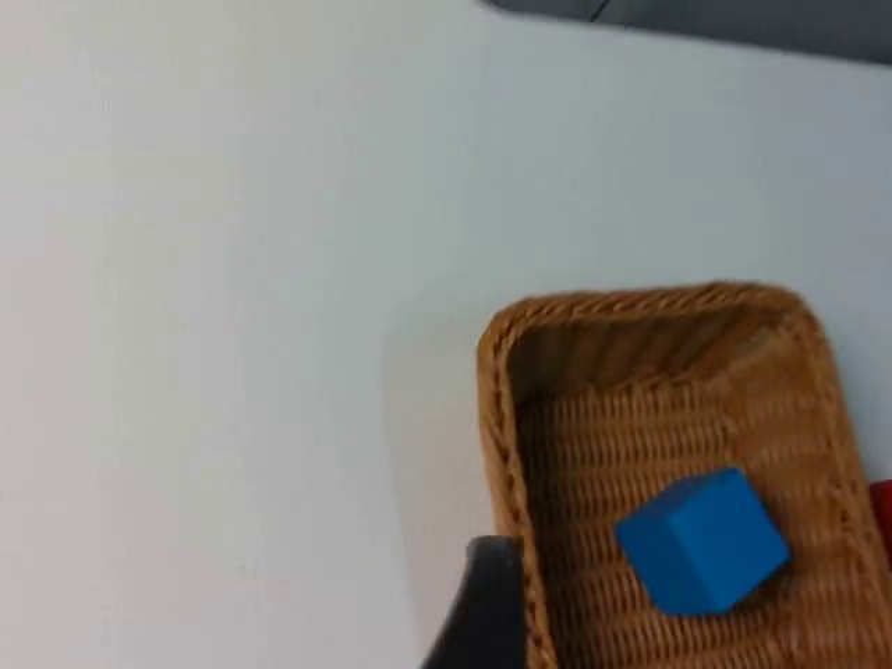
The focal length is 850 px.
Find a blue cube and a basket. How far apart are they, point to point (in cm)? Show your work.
Blue cube: pixel (700, 541), depth ≈ 39.8 cm
Basket: pixel (495, 363), depth ≈ 38.6 cm
Difference across the image ≈ 12.6 cm
Depth difference = 39.8 - 38.6 = 1.2 cm
Straight-line distance = sqrt(difference across the image^2 + depth difference^2) = sqrt(12.6^2 + 1.2^2) = 12.7 cm
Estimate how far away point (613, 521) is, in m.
0.445
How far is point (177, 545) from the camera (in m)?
0.385
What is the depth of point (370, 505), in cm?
41.7
